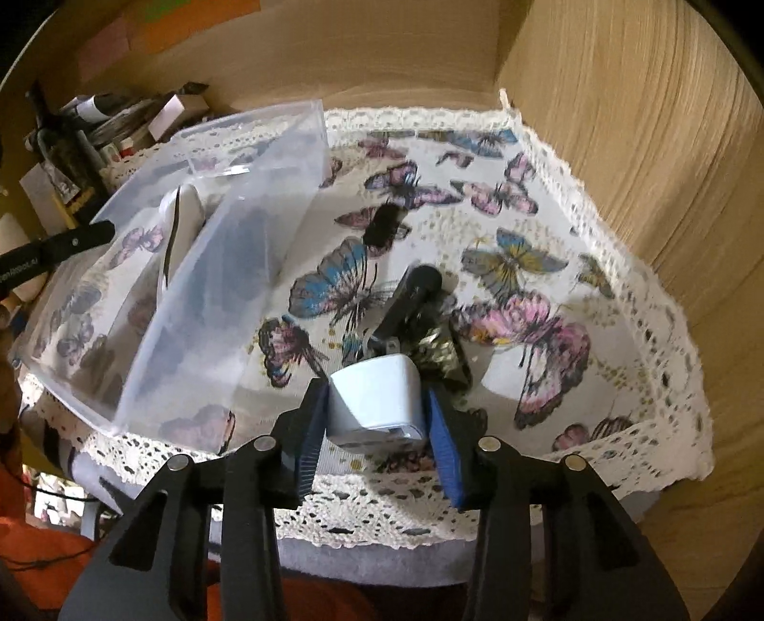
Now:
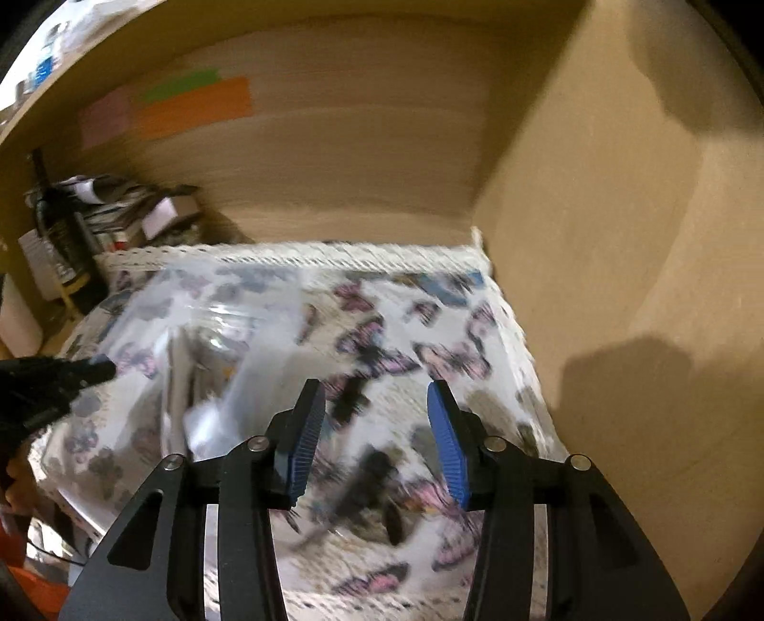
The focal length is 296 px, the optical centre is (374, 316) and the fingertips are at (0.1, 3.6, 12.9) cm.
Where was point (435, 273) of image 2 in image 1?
[464, 131]
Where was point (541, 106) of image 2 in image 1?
out of view
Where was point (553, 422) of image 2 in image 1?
[625, 244]
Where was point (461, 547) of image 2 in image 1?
[547, 389]
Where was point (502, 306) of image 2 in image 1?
[541, 149]
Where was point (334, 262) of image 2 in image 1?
[355, 125]
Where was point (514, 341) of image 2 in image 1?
[559, 177]
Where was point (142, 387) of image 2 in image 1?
[146, 262]
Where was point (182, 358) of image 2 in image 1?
[189, 208]
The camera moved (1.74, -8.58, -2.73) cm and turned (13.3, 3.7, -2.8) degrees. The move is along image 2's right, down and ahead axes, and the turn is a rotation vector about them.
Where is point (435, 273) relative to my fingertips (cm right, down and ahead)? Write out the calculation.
Same point in image 1: (464, 131)
Lens distortion: too large to triangulate
Depth ≈ 36.0 cm
Right of the camera ≈ 7.7 cm
Down from the camera ≈ -5.3 cm
Offset = (right, down, depth) − fingertips = (7.7, -5.3, 36.0) − (0.1, 3.6, 12.9) = (7.6, -8.9, 23.1) cm
Between the fingers? no
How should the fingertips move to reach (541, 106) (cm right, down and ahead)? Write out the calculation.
Same point in image 1: out of view, so can't triangulate
Depth ≈ 17.8 cm
Right of the camera ≈ 14.6 cm
Down from the camera ≈ -18.4 cm
Offset = (right, down, depth) − fingertips = (14.6, -18.4, 17.8) − (0.1, 3.6, 12.9) = (14.5, -22.0, 4.9) cm
Between the fingers? no
